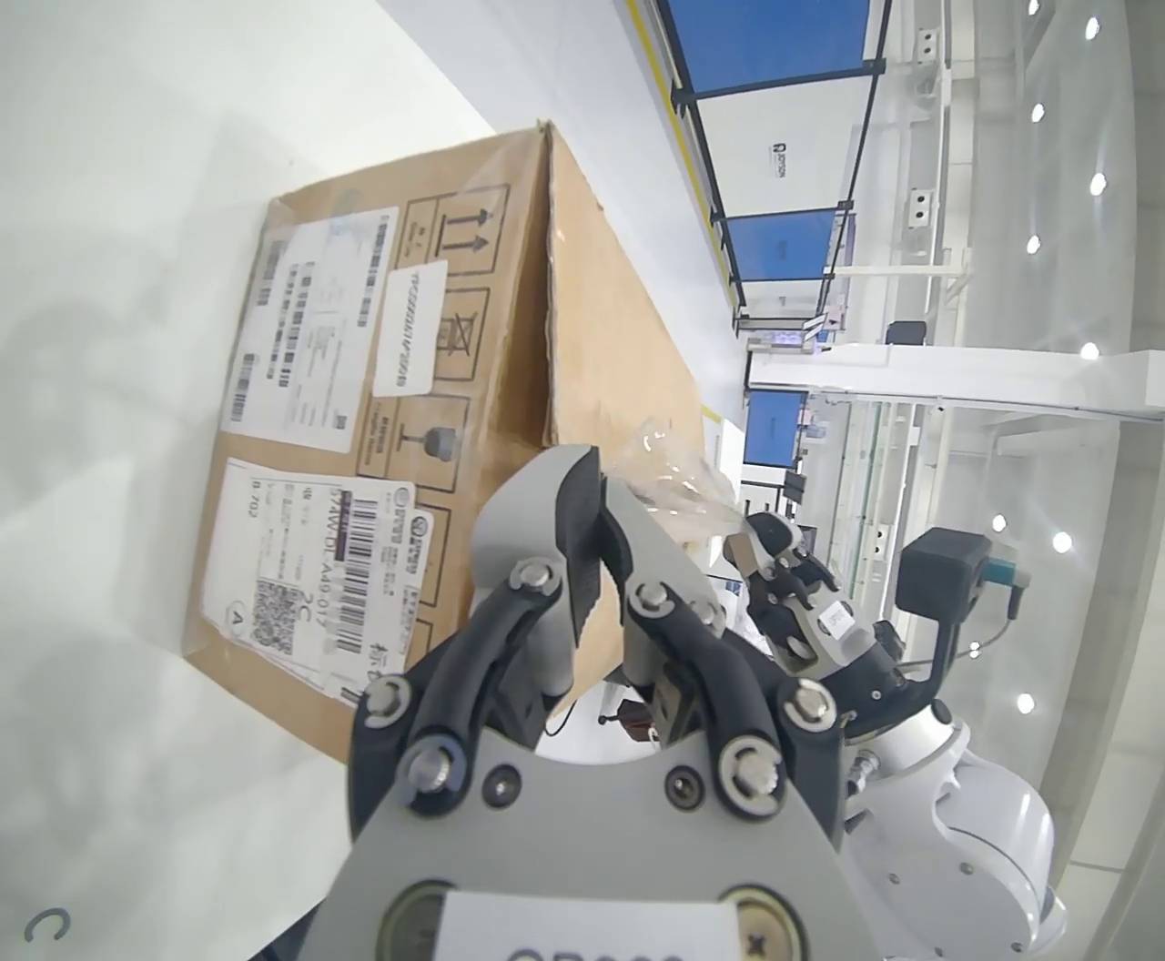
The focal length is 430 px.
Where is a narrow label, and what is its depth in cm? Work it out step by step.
Location: (415, 328)
Edge pixels: (400, 396), (418, 265)
Apparent size = √((418 − 400)² + (396 − 265)²) = 132 px
Physical size ≈ 5.0 cm
Depth = focal length × physical size / apparent size = 430 × 5.0 / 132 = 16.3 cm
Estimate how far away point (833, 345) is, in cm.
555.0
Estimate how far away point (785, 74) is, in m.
2.251
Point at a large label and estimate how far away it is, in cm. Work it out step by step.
Location: (308, 317)
Edge pixels: (284, 443), (330, 218)
Apparent size = √((330 − 284)² + (443 − 218)²) = 230 px
Physical size ≈ 10.2 cm
Depth = focal length × physical size / apparent size = 430 × 10.2 / 230 = 19.1 cm
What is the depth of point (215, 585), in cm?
18.9
